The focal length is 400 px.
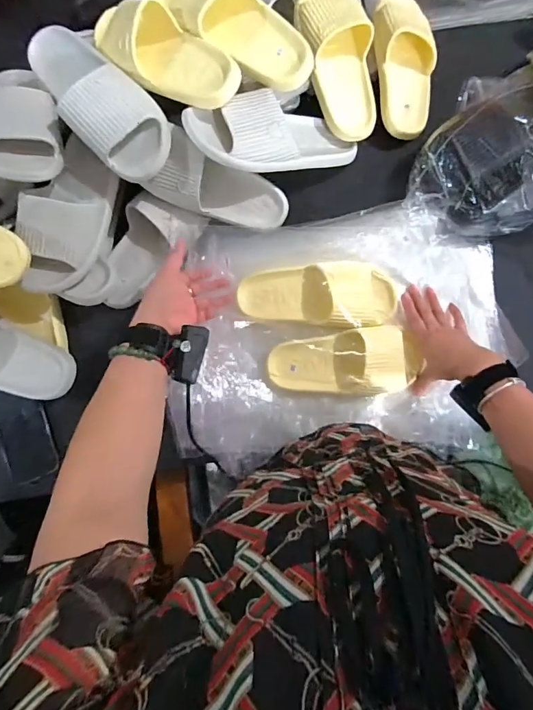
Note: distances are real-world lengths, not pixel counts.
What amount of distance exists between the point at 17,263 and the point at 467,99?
2.521ft

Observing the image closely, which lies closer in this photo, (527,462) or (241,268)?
(527,462)

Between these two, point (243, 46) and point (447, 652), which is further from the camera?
point (243, 46)

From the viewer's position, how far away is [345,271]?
0.571 metres

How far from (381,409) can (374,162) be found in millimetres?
412

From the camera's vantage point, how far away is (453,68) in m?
0.661

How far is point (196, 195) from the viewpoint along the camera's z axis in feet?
1.911

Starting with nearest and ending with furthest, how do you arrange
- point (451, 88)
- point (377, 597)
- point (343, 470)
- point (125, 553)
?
point (377, 597) < point (125, 553) < point (343, 470) < point (451, 88)

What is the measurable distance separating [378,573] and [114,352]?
362mm

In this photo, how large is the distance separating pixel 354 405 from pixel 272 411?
12.4cm

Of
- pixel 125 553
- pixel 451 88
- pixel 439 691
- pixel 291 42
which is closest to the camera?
pixel 439 691

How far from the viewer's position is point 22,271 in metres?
0.571

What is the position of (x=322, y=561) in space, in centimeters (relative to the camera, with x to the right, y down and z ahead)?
(3.7, 12.6, 26.8)

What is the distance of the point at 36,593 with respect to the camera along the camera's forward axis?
30.2 centimetres

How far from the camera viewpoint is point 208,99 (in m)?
0.526

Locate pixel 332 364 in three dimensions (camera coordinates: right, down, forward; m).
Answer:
(0.101, 0.010, 0.598)

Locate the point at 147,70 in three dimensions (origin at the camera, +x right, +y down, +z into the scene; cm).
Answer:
(-17.0, -41.1, 53.6)

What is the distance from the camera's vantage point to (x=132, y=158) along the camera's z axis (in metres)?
0.551

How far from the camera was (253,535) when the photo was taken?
30.2cm

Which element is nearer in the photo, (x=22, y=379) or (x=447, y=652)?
(x=447, y=652)

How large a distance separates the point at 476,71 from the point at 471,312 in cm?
46.3

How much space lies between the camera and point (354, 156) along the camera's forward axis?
633 mm

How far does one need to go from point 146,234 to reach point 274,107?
285 millimetres
